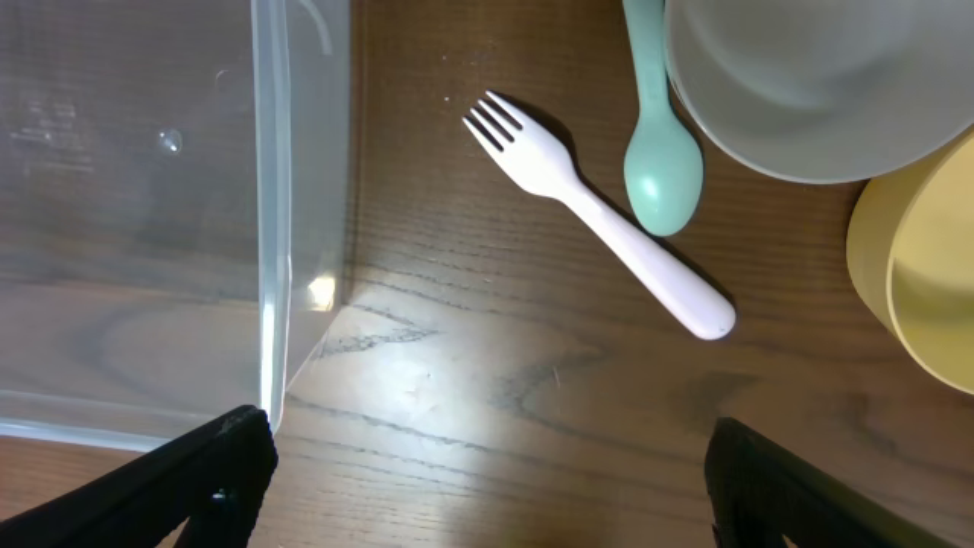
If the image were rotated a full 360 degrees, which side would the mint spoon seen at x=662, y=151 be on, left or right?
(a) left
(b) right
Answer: (b)
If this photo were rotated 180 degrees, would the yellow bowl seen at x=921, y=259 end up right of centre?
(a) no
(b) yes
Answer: (a)
